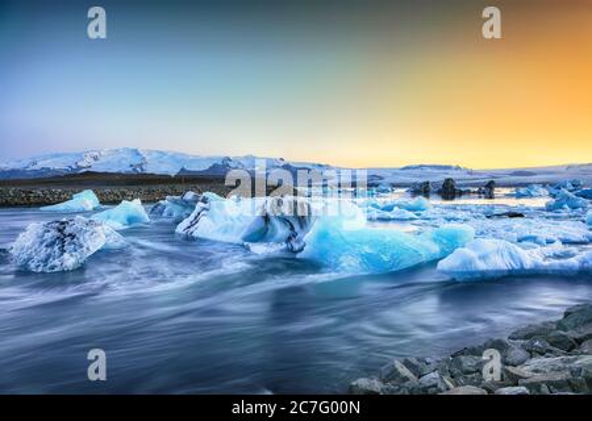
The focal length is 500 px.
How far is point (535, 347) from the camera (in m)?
3.06
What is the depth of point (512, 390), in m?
2.30
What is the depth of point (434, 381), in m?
2.46
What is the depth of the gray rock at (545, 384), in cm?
235.5
